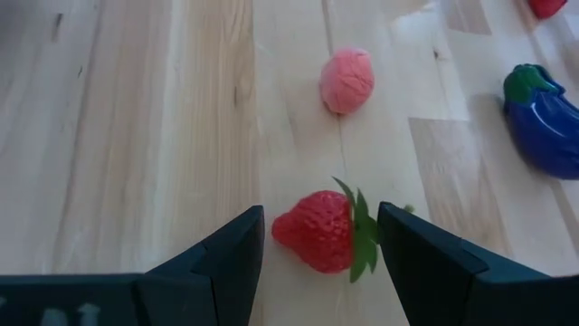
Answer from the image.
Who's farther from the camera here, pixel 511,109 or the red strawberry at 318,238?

pixel 511,109

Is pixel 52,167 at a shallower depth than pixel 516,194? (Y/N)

Y

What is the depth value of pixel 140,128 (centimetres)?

13.1

